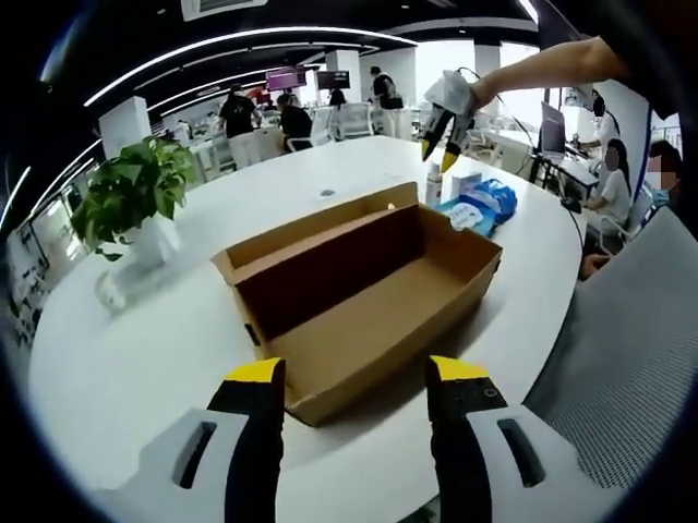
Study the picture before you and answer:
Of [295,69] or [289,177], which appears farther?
[295,69]

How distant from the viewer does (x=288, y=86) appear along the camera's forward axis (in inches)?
99.21

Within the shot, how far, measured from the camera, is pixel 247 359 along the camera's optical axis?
0.820ft

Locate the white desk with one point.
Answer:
(143, 349)

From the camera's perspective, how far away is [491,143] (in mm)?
3231

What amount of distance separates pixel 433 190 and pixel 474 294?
270 millimetres

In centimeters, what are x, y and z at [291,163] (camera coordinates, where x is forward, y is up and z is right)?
(86.2, 39.3, -26.6)

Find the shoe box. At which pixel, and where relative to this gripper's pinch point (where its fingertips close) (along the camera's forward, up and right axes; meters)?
[364,300], offset (0.192, -0.005, 0.014)

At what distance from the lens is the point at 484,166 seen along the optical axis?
0.777 metres

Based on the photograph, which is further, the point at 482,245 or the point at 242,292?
the point at 482,245

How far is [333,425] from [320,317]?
0.143 metres

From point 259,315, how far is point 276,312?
0.023m

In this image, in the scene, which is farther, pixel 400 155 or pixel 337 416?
pixel 400 155

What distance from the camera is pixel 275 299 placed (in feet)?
0.863

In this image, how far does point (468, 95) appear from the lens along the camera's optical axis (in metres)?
0.281

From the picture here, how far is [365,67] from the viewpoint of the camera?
5044 mm

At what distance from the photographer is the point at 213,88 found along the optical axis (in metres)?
4.144

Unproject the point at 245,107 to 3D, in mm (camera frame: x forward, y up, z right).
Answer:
(2043, 1794, -1303)

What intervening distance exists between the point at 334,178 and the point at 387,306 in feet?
1.675
